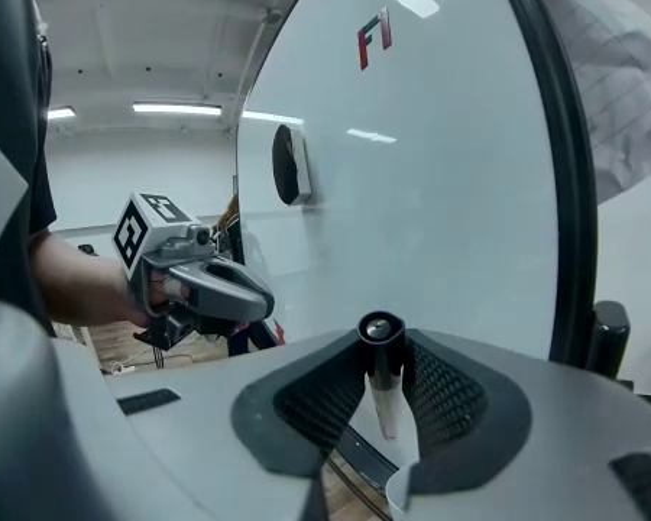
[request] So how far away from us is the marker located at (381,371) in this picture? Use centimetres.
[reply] ~10.3 centimetres
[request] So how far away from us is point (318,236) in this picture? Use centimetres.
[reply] ~31.4 centimetres
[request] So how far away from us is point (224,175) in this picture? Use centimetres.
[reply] ~392.3 centimetres
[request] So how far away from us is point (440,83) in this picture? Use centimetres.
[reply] ~10.8 centimetres
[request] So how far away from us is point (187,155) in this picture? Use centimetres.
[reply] ~374.4 centimetres
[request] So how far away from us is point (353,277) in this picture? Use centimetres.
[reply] ~25.4 centimetres
